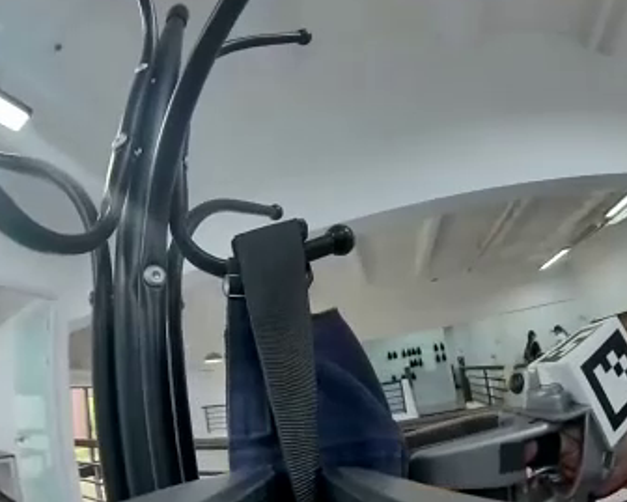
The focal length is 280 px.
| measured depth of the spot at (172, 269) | 0.5ft |
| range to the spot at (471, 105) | 6.4ft |
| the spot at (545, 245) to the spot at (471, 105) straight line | 14.9ft |
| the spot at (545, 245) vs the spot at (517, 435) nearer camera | the spot at (517, 435) |
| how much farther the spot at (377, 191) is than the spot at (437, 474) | 5.6ft |
